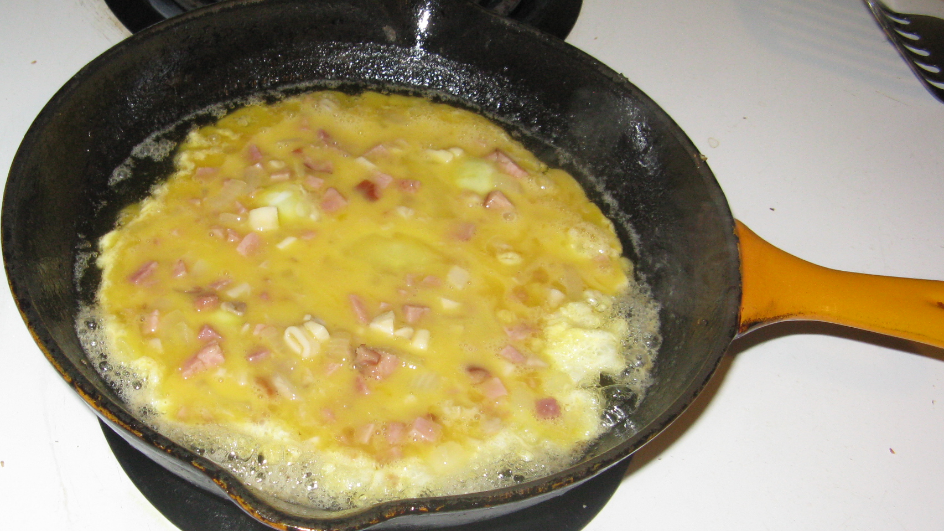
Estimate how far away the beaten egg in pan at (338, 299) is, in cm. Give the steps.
Edge pixels: (88, 324), (655, 320)
Real size ≈ 18.6 cm
Apparent size = √((655 - 88)² + (324 - 320)²) = 567 px
Focal length ≈ 1080 px
Distance = focal length · real size / apparent size = 1080 · 18.6 / 567 = 35.4 cm
